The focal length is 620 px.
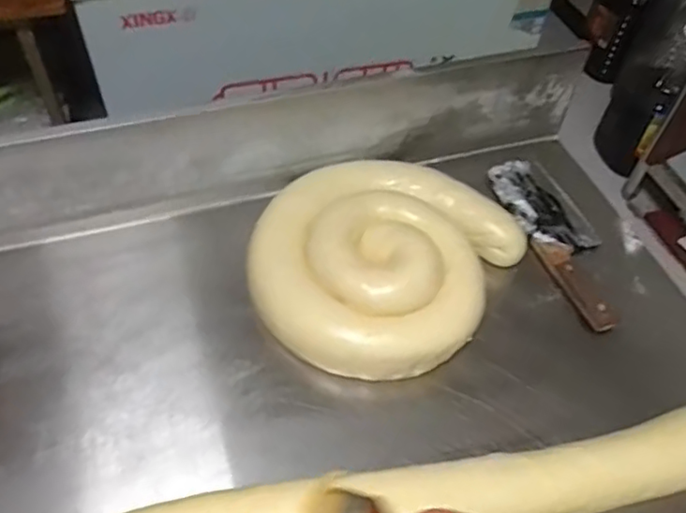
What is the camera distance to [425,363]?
2.098ft

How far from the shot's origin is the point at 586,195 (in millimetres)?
839

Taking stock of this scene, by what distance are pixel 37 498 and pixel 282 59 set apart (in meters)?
1.050

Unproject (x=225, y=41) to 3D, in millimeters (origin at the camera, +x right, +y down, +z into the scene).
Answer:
(-252, -460, 1320)

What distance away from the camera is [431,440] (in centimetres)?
60.7

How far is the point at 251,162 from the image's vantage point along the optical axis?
0.762 metres

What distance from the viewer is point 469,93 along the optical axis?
78.7 centimetres

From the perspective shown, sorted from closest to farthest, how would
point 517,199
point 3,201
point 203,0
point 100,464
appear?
point 100,464
point 3,201
point 517,199
point 203,0

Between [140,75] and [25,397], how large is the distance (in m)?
0.853

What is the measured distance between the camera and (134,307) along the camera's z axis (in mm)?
698

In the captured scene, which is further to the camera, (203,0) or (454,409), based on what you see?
(203,0)

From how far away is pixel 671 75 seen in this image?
1.798 metres

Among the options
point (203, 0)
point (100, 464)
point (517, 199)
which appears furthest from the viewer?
point (203, 0)

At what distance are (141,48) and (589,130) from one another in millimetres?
1617

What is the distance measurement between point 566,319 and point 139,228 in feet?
1.728

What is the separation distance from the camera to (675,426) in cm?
57.8

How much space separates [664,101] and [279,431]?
5.538ft

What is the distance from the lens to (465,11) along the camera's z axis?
1.380 metres

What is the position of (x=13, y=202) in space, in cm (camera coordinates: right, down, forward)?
(-37.1, -6.1, 69.5)

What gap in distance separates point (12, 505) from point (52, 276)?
25.9 cm

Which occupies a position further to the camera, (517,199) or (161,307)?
(517,199)

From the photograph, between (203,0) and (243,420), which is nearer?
(243,420)

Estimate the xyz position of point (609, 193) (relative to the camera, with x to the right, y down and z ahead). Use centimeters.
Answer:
(85.0, -20.2, 196.8)
